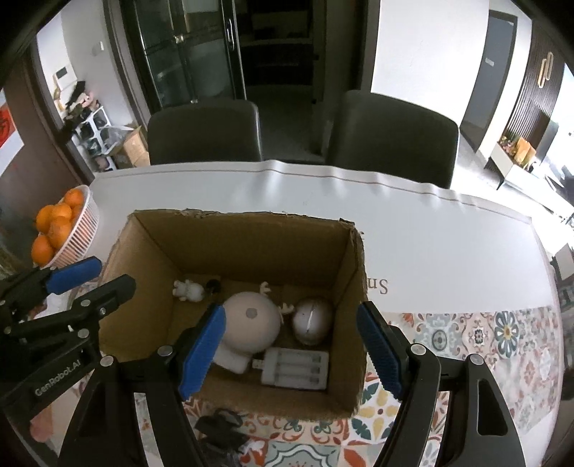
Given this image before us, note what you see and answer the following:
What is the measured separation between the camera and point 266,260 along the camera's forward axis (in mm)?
238

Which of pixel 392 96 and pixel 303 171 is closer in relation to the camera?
pixel 303 171

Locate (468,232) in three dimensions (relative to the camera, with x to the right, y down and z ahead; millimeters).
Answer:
(369, -31, 348)

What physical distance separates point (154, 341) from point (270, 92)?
3.031m

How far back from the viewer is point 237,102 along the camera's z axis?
426 mm

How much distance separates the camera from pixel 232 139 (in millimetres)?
465

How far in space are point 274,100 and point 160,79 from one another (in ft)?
4.964

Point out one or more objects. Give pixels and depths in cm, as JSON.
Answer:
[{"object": "silver-grey ball", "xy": [311, 320], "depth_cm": 24.5}, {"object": "cardboard box", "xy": [355, 273], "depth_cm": 17.2}, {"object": "small white figurine", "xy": [188, 290], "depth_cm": 27.6}, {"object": "white battery case", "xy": [295, 368], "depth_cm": 22.6}]

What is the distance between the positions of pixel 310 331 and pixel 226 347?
0.098m

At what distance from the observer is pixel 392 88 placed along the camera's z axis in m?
0.845

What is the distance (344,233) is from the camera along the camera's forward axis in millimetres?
183

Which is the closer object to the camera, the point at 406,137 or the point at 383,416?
the point at 383,416

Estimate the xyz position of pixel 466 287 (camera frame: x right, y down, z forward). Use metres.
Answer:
(0.307, 0.070, 0.289)

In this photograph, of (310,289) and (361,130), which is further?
(361,130)

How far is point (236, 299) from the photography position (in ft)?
0.767

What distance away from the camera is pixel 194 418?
0.208 metres

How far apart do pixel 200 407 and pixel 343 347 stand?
209mm

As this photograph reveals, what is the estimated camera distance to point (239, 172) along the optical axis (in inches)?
17.50
